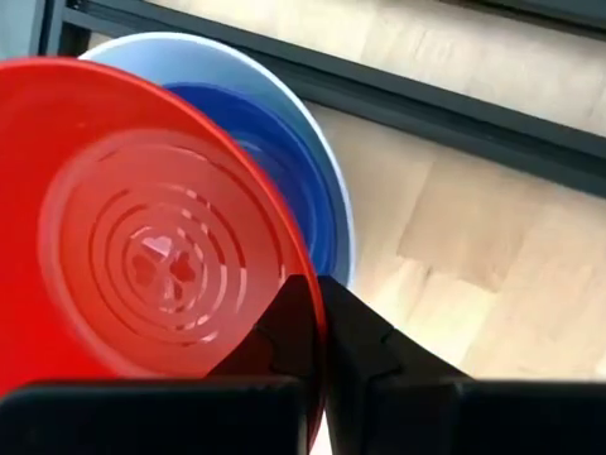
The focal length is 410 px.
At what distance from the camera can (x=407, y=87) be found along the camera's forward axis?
17.2 centimetres

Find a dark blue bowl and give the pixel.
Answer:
(280, 164)

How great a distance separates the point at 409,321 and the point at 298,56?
0.441 feet

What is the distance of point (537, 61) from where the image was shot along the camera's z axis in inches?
6.66

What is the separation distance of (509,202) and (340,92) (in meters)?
0.09

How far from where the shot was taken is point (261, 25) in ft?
0.64

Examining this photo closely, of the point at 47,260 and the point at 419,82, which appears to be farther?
the point at 419,82

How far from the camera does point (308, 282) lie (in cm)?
9.4

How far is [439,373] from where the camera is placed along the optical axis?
0.06 metres

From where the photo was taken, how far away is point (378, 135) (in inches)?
7.53

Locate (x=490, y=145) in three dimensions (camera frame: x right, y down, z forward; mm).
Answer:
(75, -33, 170)

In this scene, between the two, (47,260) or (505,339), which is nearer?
(47,260)

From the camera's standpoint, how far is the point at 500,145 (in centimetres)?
16.8

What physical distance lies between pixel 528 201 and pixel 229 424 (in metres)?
0.18

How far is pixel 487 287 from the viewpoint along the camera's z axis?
189 millimetres

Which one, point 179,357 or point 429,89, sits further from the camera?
point 429,89

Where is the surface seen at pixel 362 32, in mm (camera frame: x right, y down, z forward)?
(26, -87, 184)
